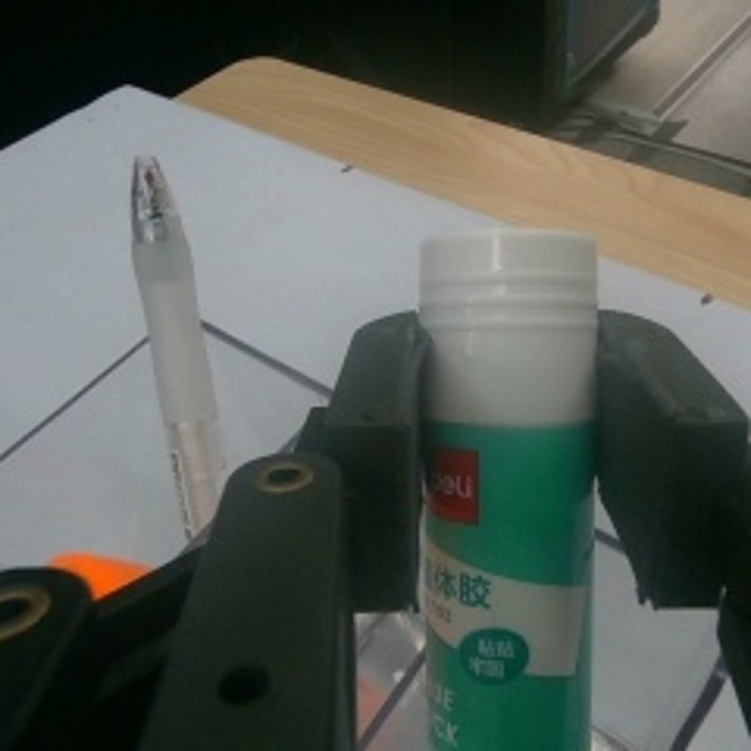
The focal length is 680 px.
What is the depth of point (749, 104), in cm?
168.0
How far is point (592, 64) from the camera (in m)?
1.67
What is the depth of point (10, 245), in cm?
34.7
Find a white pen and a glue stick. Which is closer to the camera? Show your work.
White pen: pixel (176, 367), depth ≈ 14.2 cm
Glue stick: pixel (508, 483), depth ≈ 8.5 cm
Comparison: 8.5 < 14.2
Answer: glue stick
